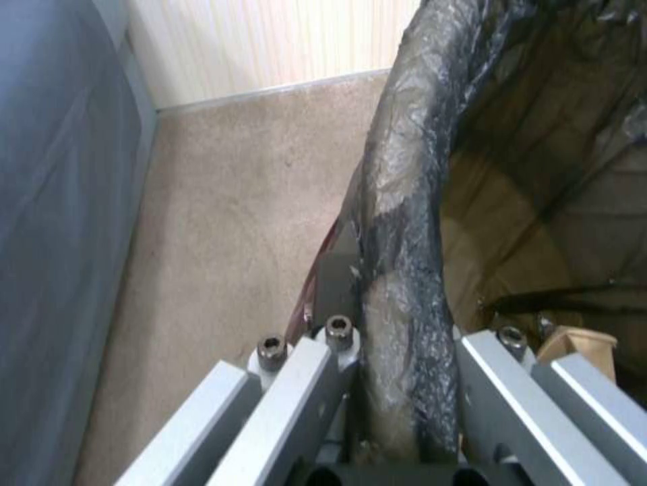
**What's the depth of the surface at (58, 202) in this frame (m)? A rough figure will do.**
Approximately 0.37 m.

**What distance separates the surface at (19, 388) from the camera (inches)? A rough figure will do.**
About 12 in.

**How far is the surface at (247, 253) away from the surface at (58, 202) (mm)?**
Roughly 275 mm in a straight line.

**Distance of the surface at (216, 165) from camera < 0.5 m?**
no

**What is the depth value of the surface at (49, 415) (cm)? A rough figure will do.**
Somewhere near 33 cm.

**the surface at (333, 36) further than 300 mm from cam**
yes

